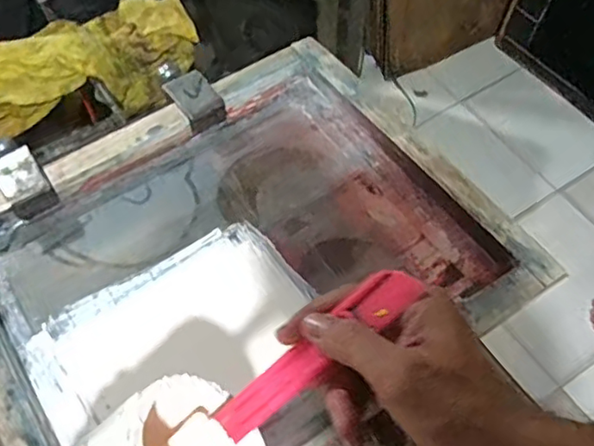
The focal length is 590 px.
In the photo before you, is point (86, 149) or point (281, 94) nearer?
point (86, 149)

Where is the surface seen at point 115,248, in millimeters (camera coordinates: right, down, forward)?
(-216, 31, 696)

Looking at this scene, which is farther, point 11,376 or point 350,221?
point 350,221

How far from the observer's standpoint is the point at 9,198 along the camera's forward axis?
0.672 meters

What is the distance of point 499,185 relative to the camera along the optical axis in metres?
1.707

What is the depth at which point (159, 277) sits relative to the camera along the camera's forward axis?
26.66 inches

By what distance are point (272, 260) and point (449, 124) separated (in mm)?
1275

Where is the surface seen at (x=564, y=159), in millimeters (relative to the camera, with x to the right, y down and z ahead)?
(767, -182, 1751)

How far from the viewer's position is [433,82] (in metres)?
1.859

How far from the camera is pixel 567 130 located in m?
1.809

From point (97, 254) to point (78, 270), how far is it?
0.094 feet

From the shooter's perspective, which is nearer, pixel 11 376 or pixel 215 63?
pixel 11 376

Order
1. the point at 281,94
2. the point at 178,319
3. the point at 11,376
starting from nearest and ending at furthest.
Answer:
the point at 11,376 → the point at 178,319 → the point at 281,94

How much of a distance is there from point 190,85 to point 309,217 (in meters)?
0.242

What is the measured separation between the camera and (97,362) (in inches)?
24.33

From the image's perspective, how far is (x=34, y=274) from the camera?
2.228 feet

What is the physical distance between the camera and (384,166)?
761mm

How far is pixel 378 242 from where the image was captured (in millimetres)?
705

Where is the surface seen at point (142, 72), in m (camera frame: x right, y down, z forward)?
(-0.224, -0.219, 0.867)

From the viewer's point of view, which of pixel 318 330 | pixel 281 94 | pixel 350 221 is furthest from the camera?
pixel 281 94

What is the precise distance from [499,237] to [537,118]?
1308 millimetres

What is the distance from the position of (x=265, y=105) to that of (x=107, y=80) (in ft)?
0.731

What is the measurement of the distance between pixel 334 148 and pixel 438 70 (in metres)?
1.212
